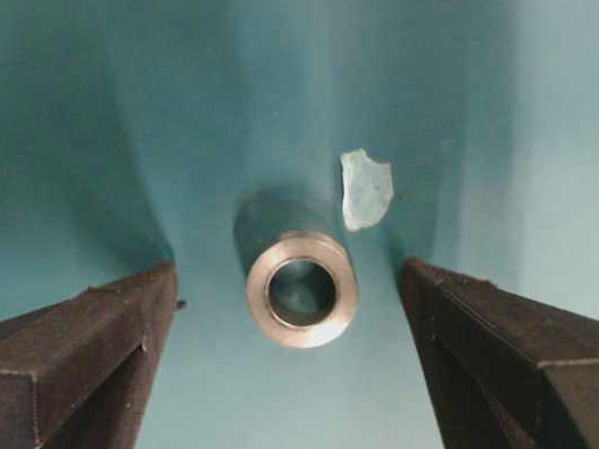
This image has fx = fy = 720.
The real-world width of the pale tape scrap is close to 0.5 inches.
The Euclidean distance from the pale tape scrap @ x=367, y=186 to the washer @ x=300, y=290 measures 1.2 inches.
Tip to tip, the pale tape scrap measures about 0.7 inches.
